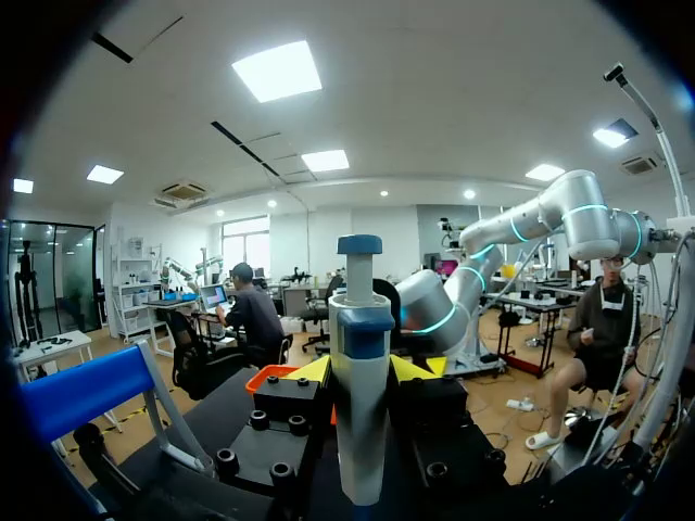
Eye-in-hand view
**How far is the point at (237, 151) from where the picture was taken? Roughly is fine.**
about 92 inches

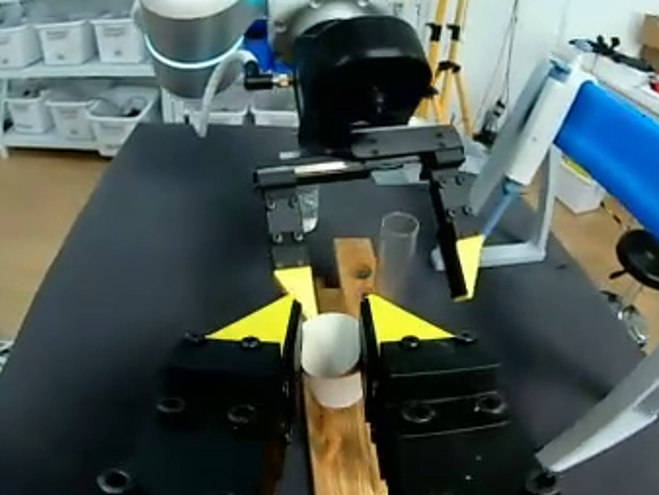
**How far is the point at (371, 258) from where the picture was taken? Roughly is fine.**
about 15 inches

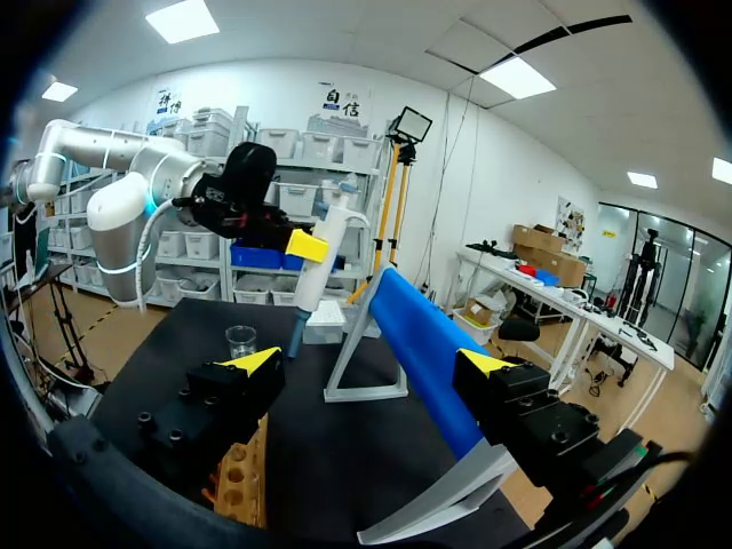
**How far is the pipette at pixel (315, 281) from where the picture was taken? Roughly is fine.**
about 10 inches

